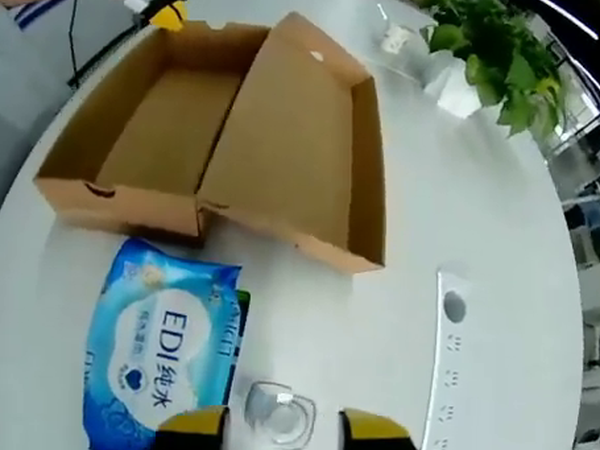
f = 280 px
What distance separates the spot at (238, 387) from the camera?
19.9 cm
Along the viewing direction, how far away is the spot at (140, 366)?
15.8 cm
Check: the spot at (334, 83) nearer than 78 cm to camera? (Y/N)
Y
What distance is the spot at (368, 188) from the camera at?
28.4 cm
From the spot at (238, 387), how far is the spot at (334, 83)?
38.5 cm
